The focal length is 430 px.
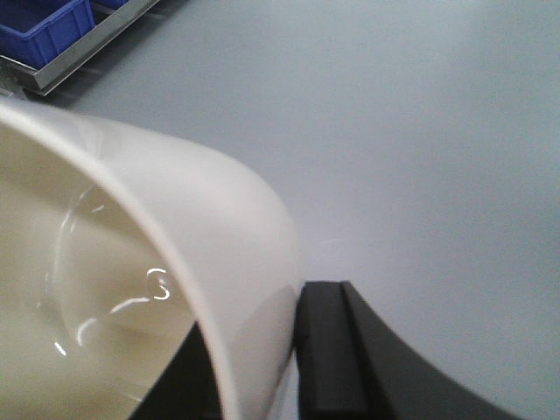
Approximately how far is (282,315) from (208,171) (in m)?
0.042

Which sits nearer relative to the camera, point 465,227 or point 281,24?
point 465,227

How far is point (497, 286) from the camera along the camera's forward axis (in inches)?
44.82

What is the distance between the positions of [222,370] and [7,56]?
1.893m

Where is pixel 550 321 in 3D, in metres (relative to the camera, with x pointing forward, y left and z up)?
(1.067, -0.662, -0.311)

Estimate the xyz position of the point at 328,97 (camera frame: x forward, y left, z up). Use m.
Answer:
(1.701, -0.191, 0.382)

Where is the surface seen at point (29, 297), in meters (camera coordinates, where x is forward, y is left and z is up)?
(0.165, 0.095, -0.039)

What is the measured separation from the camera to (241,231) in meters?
0.103

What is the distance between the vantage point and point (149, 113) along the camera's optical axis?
5.827 feet

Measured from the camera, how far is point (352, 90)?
1.710 meters

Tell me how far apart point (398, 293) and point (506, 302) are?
0.264 metres

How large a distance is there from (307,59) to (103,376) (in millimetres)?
1848

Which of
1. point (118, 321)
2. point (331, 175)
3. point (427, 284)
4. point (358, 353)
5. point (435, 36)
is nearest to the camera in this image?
point (358, 353)

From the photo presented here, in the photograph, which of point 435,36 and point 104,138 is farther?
point 435,36

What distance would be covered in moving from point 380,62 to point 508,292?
1059mm

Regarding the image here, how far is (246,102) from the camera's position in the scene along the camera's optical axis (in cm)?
174.4

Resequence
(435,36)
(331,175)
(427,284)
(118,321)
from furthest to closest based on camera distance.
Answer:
1. (435,36)
2. (331,175)
3. (427,284)
4. (118,321)

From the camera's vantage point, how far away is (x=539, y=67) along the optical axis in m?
1.651

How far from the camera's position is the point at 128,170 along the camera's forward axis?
0.084 meters

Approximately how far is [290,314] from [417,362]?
0.105ft

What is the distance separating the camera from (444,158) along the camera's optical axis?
142.9 centimetres

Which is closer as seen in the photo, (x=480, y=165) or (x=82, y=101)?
(x=480, y=165)

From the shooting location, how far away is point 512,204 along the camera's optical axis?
128.7 cm
